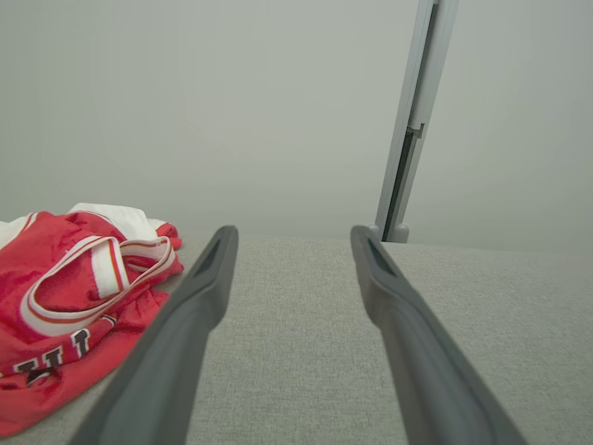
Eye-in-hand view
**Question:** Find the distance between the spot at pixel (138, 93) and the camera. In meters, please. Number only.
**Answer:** 0.67

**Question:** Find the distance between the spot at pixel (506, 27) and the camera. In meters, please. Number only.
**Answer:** 0.62

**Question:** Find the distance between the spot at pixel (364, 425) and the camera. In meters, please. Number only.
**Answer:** 0.20

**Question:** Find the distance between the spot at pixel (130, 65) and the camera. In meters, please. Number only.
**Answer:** 0.64

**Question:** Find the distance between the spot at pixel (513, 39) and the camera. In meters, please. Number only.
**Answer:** 0.63

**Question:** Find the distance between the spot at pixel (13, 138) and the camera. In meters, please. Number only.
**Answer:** 0.70

